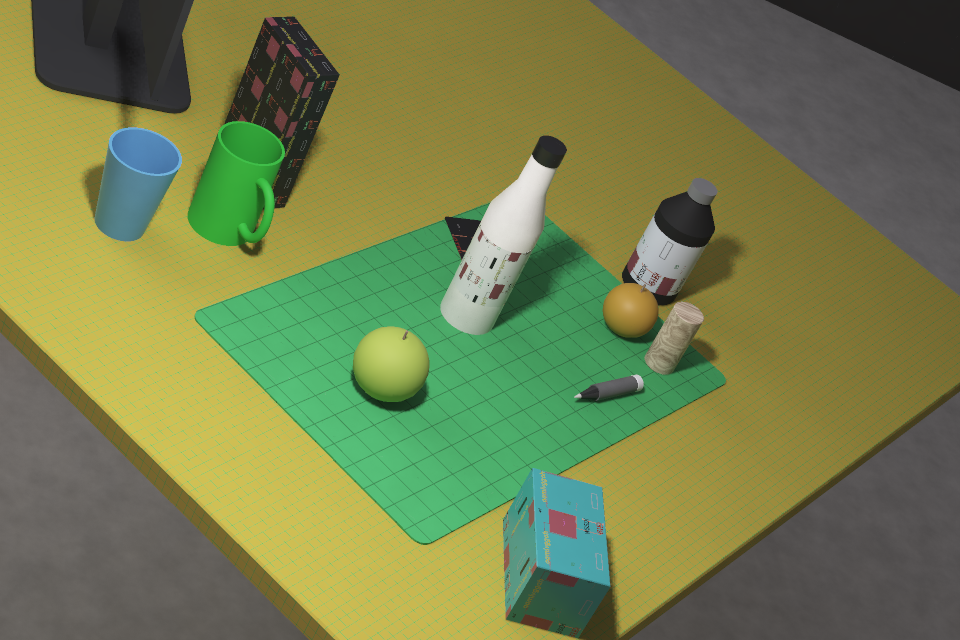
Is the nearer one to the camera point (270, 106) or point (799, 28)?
point (270, 106)

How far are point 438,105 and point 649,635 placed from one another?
46.53 inches

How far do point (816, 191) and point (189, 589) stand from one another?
1.08 m

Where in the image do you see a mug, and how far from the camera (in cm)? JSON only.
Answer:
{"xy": [237, 185], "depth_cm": 205.0}

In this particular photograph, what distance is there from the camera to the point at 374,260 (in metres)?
2.17

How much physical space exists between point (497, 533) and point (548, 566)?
0.420 feet

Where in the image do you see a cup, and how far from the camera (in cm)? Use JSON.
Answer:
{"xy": [134, 181], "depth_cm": 198.5}

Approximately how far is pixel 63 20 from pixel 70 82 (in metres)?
0.11

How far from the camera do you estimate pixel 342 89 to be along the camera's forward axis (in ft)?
7.86

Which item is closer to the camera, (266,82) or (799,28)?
(266,82)

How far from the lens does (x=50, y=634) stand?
284.4 centimetres

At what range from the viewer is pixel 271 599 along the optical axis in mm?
1797

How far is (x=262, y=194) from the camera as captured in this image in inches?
81.55

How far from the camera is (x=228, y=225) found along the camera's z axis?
2.08m

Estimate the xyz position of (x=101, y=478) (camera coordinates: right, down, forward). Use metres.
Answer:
(-0.568, 0.238, 3.098)

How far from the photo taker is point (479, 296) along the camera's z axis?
2.11 metres

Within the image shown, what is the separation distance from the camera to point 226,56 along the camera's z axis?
235.5cm

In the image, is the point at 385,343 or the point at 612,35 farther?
the point at 612,35

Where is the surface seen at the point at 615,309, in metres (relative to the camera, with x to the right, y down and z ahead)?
(0.145, -0.011, 2.208)
